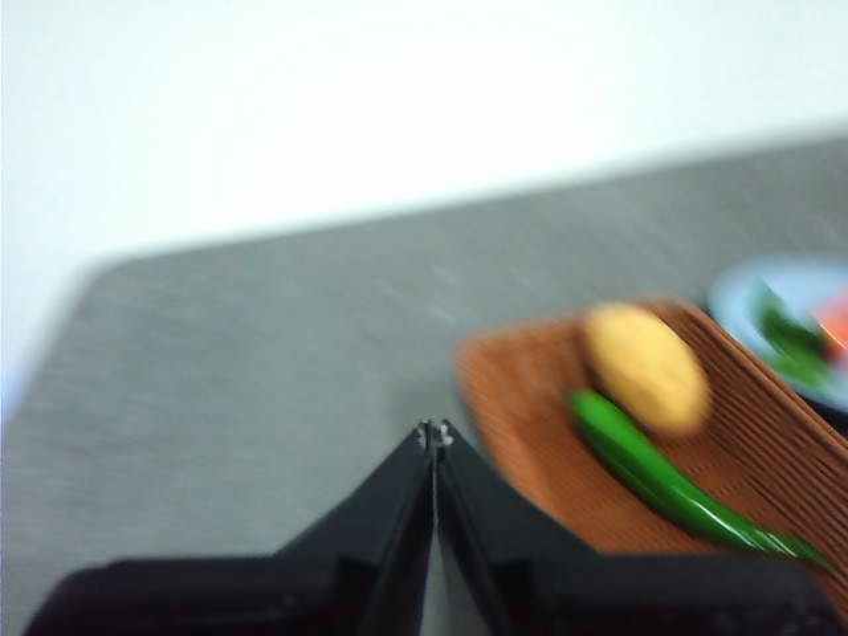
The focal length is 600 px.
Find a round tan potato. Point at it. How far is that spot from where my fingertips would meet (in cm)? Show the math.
Where the fingertips would meet: pixel (433, 440), depth ~ 13.3 cm
Round tan potato: pixel (649, 370), depth ~ 39.9 cm
Ahead = object depth - fingertip depth = 39.9 - 13.3 = 26.6 cm
Right of the fingertips ~ 14.3 cm
Down from the fingertips ~ 0.7 cm
Total distance = sqrt(ahead**2 + right**2 + down**2) = sqrt(26.6**2 + 14.3**2 + 0.7**2) = 30.2 cm
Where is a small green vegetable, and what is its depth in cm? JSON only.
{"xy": [607, 429], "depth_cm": 39.4}
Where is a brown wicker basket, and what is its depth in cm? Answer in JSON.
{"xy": [766, 457], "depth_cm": 37.7}
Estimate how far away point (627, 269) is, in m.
0.625
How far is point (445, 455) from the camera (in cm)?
11.2
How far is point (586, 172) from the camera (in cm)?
83.5
